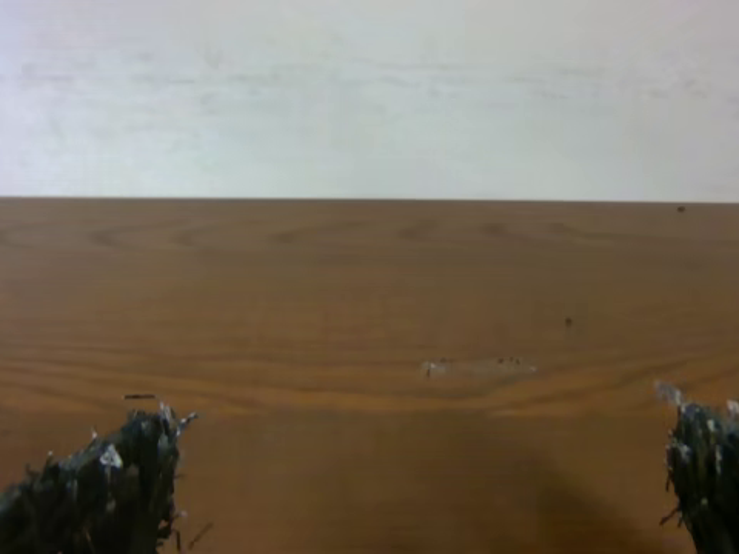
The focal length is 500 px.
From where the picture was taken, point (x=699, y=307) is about forty-one centimetres away.
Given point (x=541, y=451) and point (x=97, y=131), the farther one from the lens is point (x=97, y=131).
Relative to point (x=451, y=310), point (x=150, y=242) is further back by twelve centimetres.
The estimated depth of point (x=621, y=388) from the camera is thirty-three centimetres.
